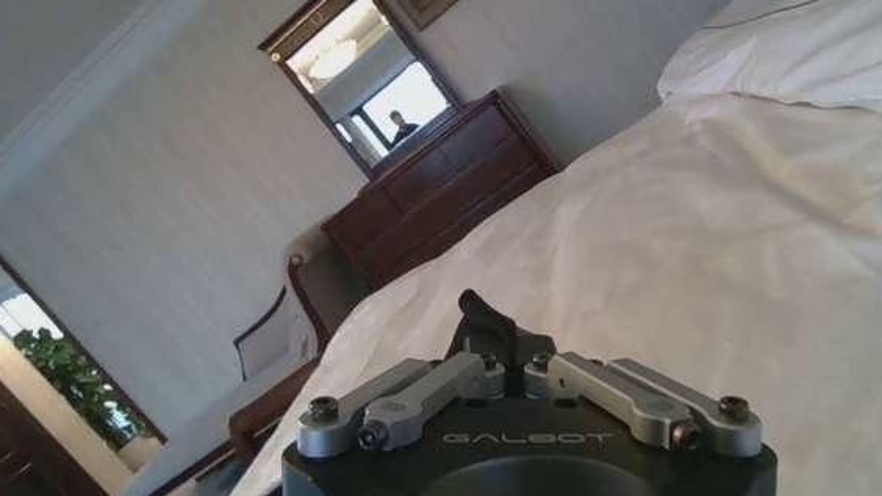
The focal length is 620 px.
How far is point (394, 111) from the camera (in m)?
3.487
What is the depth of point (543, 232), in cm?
104.5
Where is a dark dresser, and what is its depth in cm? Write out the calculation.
Location: (480, 160)
Opposite edges: (347, 255), (525, 127)
Span in the image = √((525 - 347)² + (255 - 127)²) = 219 px
True span ≈ 114.0 cm
Distance = focal length × true span / span in the image = 620 × 114.0 / 219 = 322.7 cm
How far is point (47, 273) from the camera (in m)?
3.957
